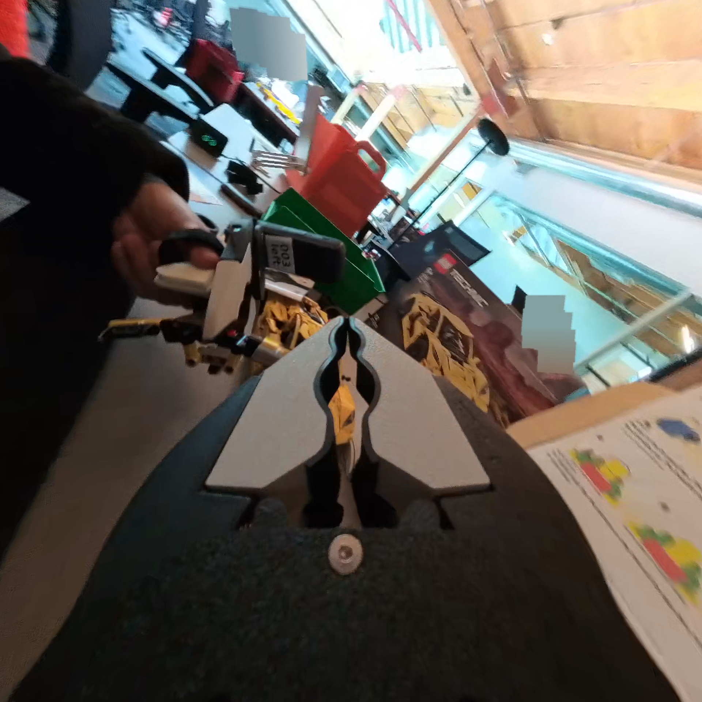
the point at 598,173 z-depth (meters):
3.26
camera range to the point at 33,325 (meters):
0.20
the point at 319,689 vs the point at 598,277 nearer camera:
point at 319,689
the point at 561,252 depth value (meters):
4.77
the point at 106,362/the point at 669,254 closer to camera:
point at 106,362
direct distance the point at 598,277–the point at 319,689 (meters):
5.66
